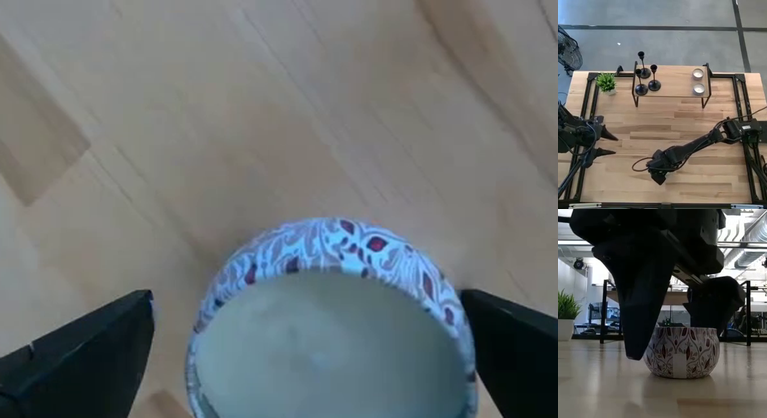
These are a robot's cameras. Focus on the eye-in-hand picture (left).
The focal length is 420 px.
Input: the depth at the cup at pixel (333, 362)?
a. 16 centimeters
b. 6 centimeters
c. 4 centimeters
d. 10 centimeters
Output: d. 10 centimeters
